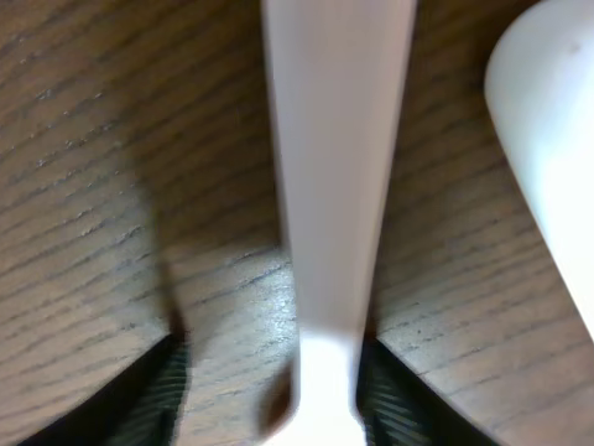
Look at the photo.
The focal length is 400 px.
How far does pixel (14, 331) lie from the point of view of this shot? 9.3 cm
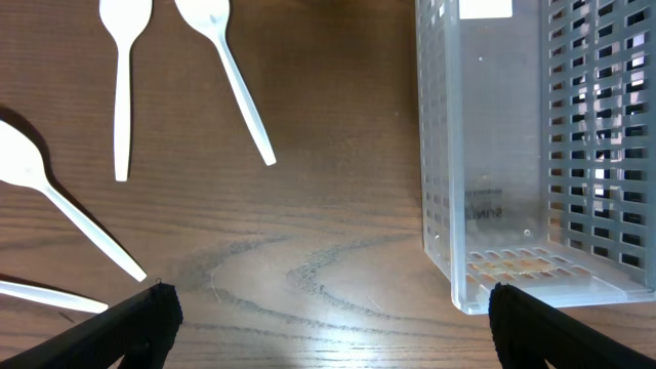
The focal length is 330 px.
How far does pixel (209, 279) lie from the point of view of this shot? 27.2 cm
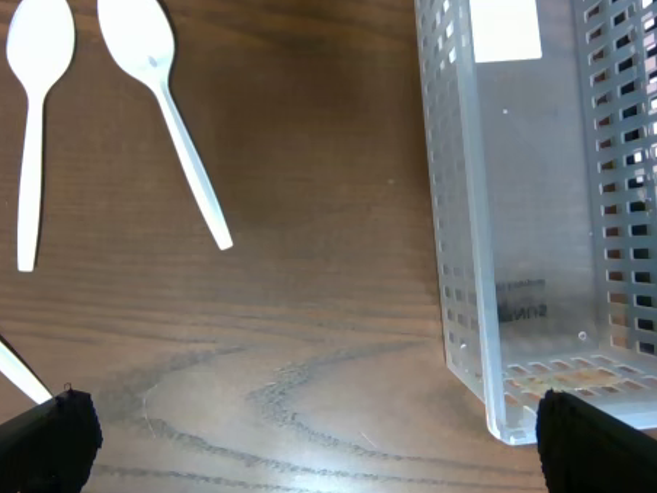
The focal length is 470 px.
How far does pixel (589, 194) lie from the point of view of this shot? 30.8 cm
